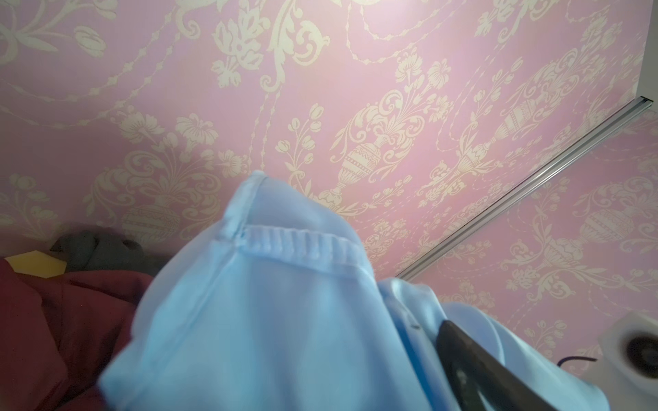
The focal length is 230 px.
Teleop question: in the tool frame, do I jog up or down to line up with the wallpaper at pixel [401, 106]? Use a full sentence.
To aim directly at the wallpaper at pixel [401, 106], the end effector must shift, in its own frame, up.
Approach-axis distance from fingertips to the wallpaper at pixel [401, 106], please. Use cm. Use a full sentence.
Counting only the direction the gripper points, the wallpaper at pixel [401, 106] is ahead of the jaw tips by 37.6 centimetres.
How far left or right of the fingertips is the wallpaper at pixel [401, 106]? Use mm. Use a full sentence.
The left/right gap between the gripper fingers and the wallpaper at pixel [401, 106] measures 138 millimetres to the right.
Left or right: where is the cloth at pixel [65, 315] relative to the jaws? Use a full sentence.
To reach the cloth at pixel [65, 315], the hand has to go left.
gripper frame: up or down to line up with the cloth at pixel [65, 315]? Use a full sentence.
In the tool frame, pointing straight at the cloth at pixel [65, 315] requires the gripper to move down.
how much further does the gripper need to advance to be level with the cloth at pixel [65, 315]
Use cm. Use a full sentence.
The approach depth from the fingertips to the cloth at pixel [65, 315] is about 9.8 centimetres.
